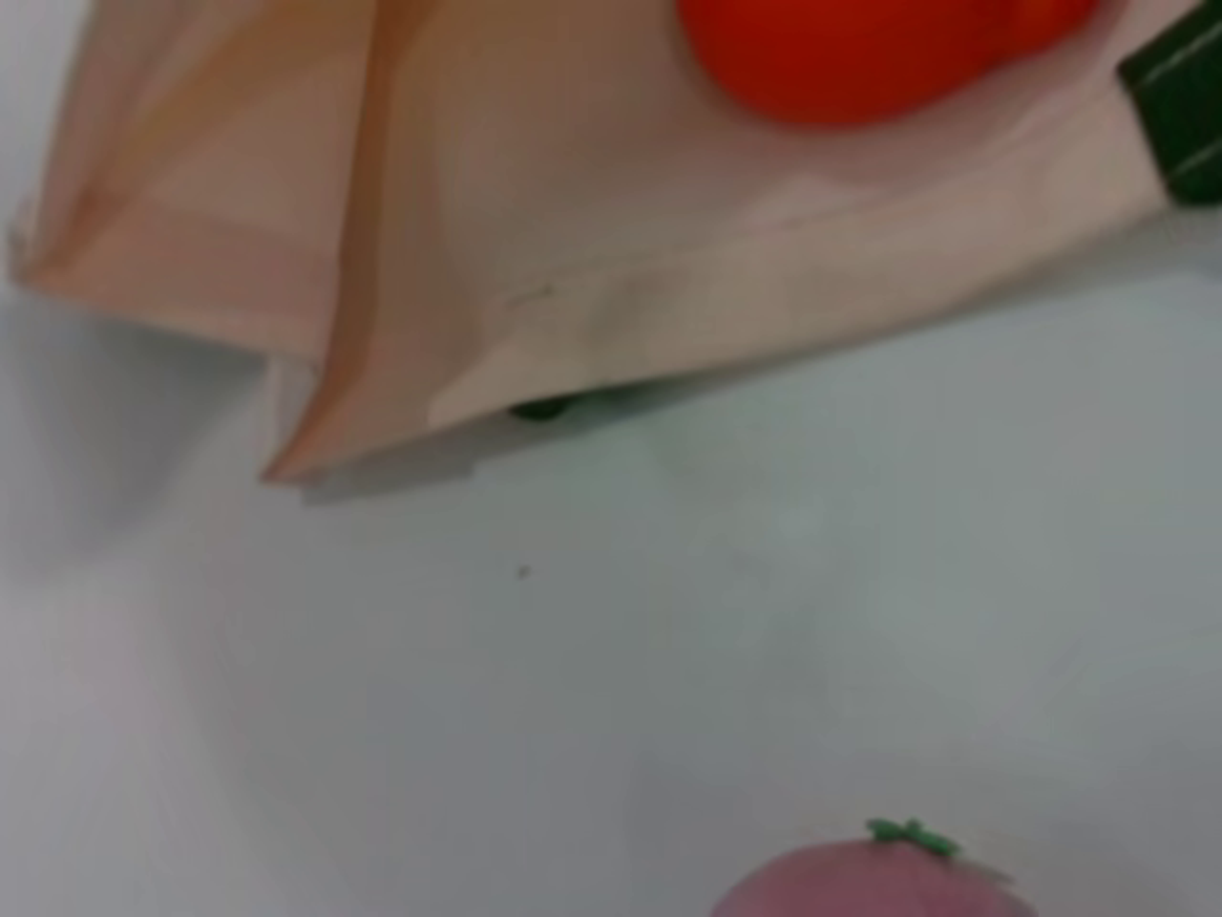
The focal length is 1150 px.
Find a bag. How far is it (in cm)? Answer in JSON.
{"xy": [468, 209], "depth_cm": 29.6}
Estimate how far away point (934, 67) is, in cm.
23.5
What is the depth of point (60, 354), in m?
0.35
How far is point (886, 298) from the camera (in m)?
0.25
